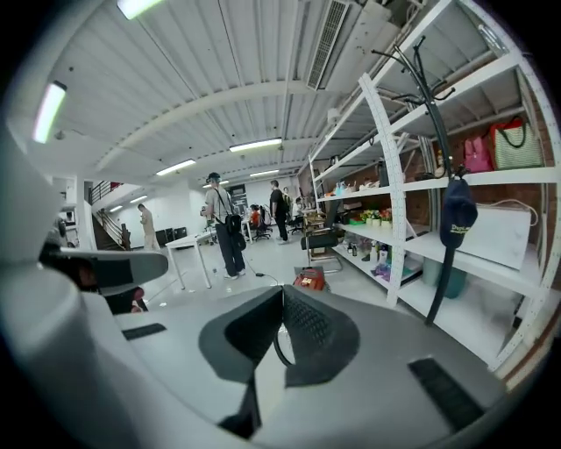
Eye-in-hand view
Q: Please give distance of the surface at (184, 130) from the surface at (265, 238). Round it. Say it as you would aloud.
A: Three hundred ninety centimetres
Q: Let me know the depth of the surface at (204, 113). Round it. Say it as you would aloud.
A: One hundred eighty-five centimetres
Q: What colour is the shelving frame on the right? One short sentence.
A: The shelving frame is white.
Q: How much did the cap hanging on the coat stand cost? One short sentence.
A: I can't tell its price from the photo.
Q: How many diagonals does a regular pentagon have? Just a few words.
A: Five diagonals
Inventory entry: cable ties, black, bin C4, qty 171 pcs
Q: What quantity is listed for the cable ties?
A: 171 pcs
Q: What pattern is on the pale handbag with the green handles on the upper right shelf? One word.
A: Striped
